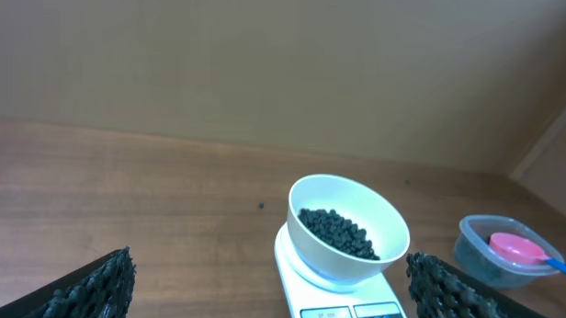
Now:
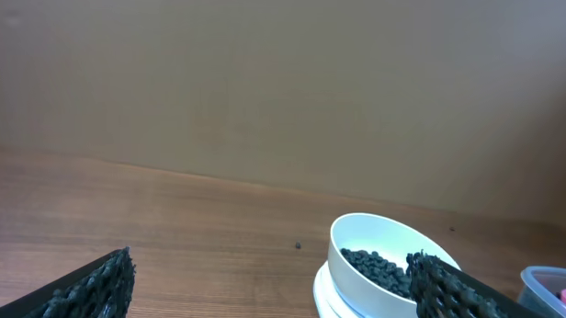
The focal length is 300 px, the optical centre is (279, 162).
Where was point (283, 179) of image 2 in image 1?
[248, 138]
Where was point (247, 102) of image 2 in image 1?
[207, 60]
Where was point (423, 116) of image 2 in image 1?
[386, 73]
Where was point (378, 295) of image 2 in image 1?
[328, 254]
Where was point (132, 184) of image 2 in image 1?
[89, 149]
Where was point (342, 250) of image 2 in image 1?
[301, 212]
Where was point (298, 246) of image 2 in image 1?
[260, 206]
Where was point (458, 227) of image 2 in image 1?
[413, 180]
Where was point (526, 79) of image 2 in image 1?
[486, 36]
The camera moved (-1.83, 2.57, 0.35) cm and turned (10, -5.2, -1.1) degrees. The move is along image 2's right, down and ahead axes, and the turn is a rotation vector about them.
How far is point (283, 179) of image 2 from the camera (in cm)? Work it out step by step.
In image 1: (248, 138)
Lens distortion: small
Without the rotation = (248, 138) rotated by (-10, 5.2, 1.1) degrees = (275, 190)
Parallax in y = 190 - 179 = 11 px
Pixels from centre = 190 - 162 = 28 px
Depth = (focal length * move down - pixels from centre * move ahead) / parallax = (300 * 2.57 - 28 * 0.35) / 11 = (771 - 9.8) / 11 = 761.2 / 11 = 69.2 cm
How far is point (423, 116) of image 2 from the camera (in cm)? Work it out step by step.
In image 1: (386, 73)
Lens distortion: small
Without the rotation = (386, 73) rotated by (-10, 5.2, 1.1) degrees = (415, 128)
Parallax in y = 128 - 116 = 12 px
Pixels from centre = 128 - 162 = -34 px
Depth = (focal length * move down - pixels from centre * move ahead) / parallax = (300 * 2.57 - (-34) * 0.35) / 12 = (771 - (-11.9)) / 12 = 782.9 / 12 = 65.2 cm
